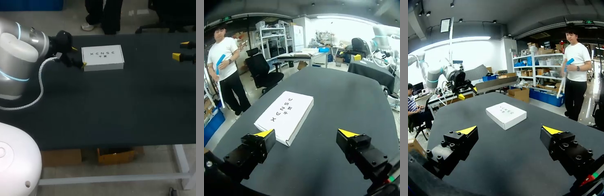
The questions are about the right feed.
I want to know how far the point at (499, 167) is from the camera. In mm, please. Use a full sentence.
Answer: From where the picture was taken, the point at (499, 167) is about 192 mm away.
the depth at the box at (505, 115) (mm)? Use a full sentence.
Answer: The box at (505, 115) sits 414 mm from the camera.
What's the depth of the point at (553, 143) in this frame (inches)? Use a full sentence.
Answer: The camera sees the point at (553, 143) at a depth of 3 in.
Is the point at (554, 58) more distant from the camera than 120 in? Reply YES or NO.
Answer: NO
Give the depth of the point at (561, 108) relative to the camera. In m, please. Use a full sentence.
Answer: The point at (561, 108) sits 1.86 m from the camera.
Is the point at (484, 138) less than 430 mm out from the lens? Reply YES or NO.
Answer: YES
